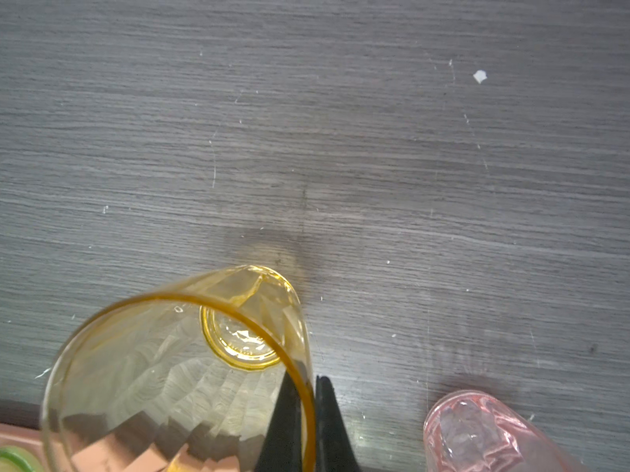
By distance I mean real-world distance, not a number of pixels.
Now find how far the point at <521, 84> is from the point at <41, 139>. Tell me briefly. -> They're about 323 mm apart.
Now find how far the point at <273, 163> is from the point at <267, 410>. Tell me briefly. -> They're about 136 mm apart.
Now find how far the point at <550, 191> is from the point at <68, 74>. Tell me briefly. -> They're about 328 mm apart.
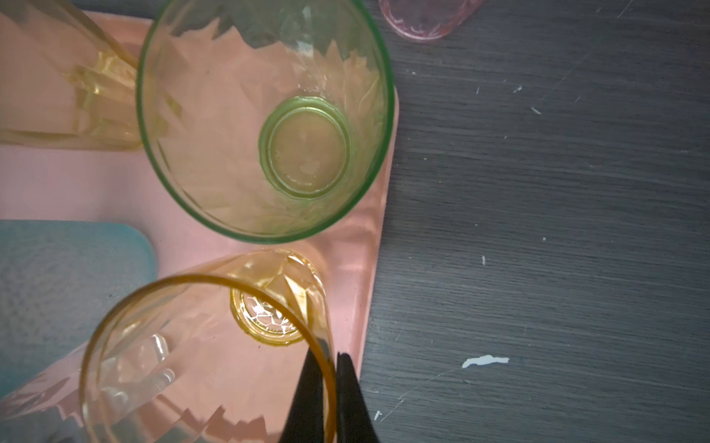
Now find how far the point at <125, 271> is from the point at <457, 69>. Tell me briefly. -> They're about 244 mm apart.
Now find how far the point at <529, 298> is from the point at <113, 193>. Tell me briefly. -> They're about 308 mm apart.
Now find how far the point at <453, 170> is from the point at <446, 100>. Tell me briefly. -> They're about 43 mm apart.
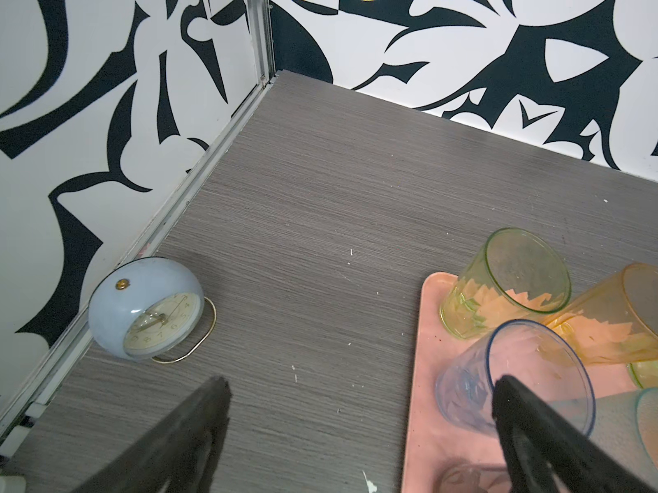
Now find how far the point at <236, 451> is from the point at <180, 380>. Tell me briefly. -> They're about 91 mm apart.
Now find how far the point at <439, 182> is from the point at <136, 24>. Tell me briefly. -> They're about 480 mm apart.
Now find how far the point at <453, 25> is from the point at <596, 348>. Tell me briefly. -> They're about 541 mm apart.
